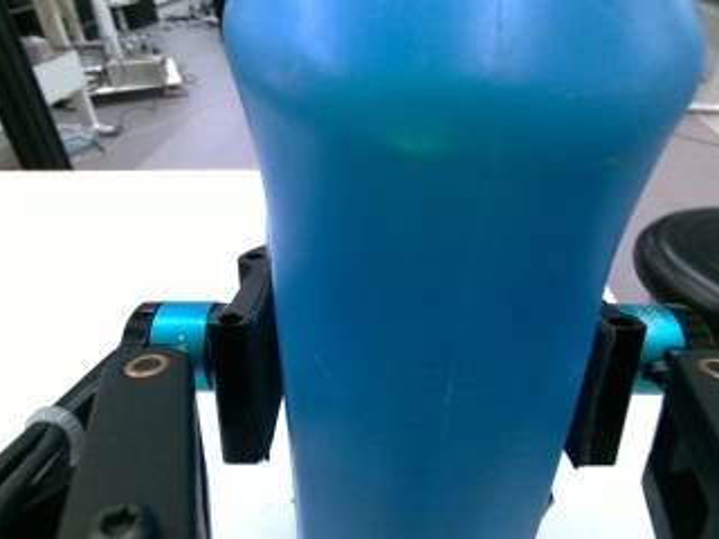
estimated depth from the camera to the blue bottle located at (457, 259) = 58 millimeters.
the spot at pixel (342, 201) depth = 57 millimeters.
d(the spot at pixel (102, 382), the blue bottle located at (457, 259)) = 50 millimeters.
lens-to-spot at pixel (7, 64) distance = 1059 millimeters.
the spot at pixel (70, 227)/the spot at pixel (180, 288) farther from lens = The spot at pixel (70, 227).
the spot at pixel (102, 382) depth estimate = 66 millimeters.
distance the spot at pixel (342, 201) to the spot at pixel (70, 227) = 408 millimeters.
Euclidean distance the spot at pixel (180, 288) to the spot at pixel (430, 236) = 300 millimeters.
